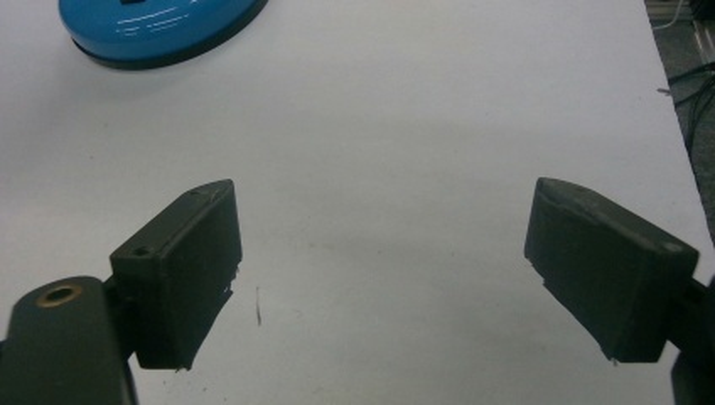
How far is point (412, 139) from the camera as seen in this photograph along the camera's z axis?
0.557 ft

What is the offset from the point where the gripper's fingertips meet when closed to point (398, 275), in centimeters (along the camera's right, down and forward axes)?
(0.7, 2.1, 2.7)

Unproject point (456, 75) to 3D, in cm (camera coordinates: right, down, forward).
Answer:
(5.1, -6.5, 18.6)

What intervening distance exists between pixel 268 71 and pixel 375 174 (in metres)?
0.095

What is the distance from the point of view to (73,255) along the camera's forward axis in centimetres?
16.4

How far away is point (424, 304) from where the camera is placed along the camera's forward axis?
0.436 ft

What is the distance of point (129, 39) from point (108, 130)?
0.056 meters

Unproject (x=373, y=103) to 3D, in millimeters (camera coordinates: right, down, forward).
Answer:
(8, -49, 184)

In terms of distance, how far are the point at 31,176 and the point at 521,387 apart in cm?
24.8

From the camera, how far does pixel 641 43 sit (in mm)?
180

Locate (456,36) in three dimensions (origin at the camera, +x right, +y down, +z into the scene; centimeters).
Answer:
(5.4, -9.1, 20.0)

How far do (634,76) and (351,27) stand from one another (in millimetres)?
148

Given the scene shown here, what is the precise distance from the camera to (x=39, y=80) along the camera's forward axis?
23.4 centimetres

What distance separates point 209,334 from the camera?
13.7cm

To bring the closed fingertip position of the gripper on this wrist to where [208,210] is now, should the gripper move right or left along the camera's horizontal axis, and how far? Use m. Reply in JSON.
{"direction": "left", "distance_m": 0.041}

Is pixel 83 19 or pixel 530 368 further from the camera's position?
pixel 83 19

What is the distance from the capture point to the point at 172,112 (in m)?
0.202

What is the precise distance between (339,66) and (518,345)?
15.8 centimetres

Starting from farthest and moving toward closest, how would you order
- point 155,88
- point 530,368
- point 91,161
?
point 155,88
point 91,161
point 530,368

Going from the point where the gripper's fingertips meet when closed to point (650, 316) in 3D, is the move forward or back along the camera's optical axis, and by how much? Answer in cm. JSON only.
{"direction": "back", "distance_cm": 4.6}

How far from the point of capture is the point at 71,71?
0.234 m

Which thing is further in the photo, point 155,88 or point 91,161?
point 155,88

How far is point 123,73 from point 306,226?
0.550 feet

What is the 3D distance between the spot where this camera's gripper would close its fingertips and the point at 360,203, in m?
0.046

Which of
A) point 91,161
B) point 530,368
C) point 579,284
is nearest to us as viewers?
point 579,284

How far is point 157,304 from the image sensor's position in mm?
65

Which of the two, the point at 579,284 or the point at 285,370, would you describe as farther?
the point at 285,370
